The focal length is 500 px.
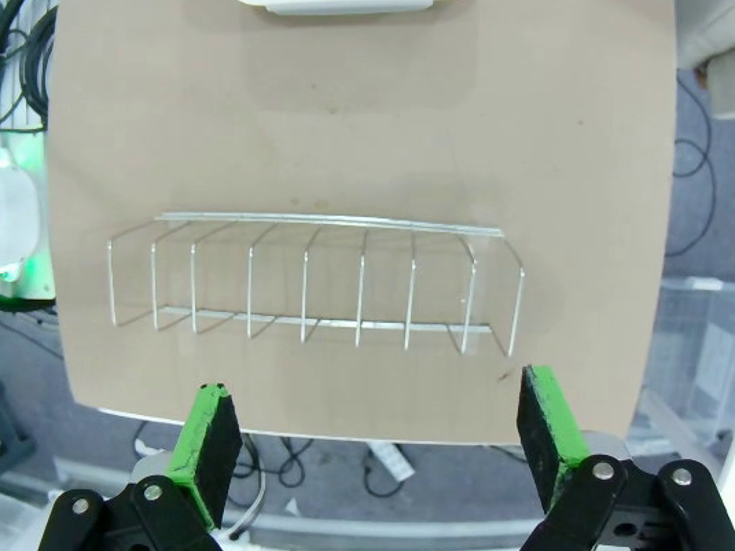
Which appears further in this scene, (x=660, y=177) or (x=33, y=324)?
(x=33, y=324)

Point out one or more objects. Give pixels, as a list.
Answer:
- wire rack (313,283)

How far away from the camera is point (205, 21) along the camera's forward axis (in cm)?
39.8

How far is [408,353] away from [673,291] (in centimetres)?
111.6

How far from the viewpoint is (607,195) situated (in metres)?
0.390

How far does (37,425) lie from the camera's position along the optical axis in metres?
1.692

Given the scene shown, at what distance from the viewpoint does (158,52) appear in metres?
0.406

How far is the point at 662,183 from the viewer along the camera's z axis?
0.382 meters

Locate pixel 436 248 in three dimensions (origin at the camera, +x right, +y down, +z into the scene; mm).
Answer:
(57, -23, 413)

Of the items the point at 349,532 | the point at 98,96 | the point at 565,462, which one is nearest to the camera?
the point at 565,462

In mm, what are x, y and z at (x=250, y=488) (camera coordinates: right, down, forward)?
(-404, 722, 1567)

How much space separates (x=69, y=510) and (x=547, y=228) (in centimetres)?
39.3

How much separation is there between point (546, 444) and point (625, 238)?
0.350 metres

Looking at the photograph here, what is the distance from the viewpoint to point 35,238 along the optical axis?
22.92 inches

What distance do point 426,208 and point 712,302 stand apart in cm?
120.9

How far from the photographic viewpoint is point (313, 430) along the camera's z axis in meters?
0.454

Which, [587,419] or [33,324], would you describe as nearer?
[587,419]

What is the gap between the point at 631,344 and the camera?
16.29 inches
